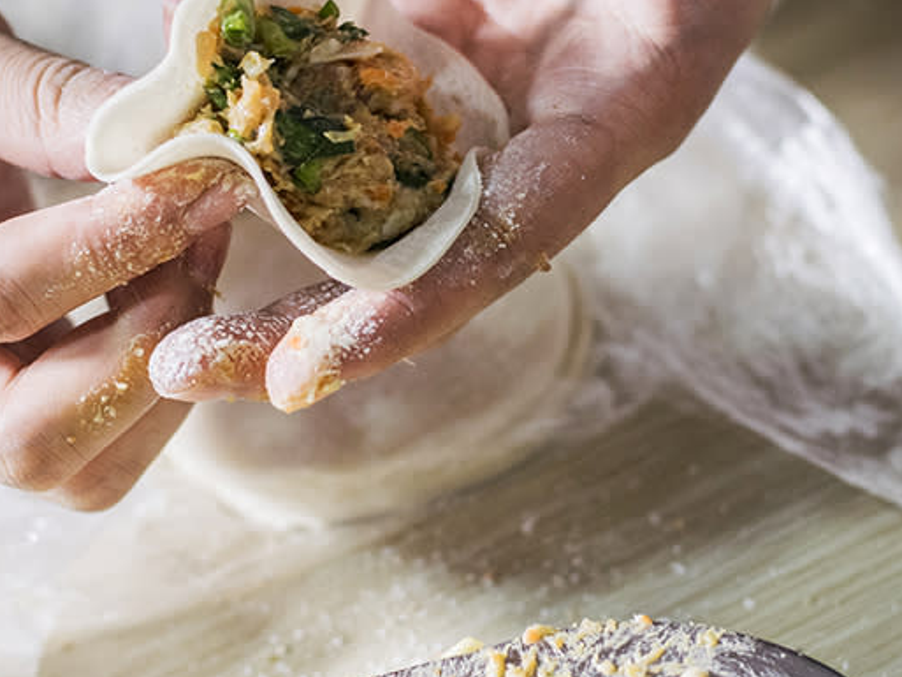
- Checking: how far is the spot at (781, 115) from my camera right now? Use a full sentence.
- The camera sees the spot at (781, 115) at a depth of 574 mm.
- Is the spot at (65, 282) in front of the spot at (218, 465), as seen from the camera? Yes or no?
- Yes
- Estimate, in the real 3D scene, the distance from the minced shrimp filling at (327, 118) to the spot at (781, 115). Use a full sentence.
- The estimated distance from the spot at (781, 115) to the minced shrimp filling at (327, 118) is 159 mm.
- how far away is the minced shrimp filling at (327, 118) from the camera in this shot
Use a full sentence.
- Along the camera's viewing axis, the minced shrimp filling at (327, 118) is 458 mm out.
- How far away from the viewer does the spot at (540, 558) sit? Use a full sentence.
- Looking through the camera, the spot at (540, 558) is about 502 mm away.
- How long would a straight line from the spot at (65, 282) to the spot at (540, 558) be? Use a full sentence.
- Taking depth into account, the spot at (65, 282) and the spot at (540, 558) are 127 mm apart.
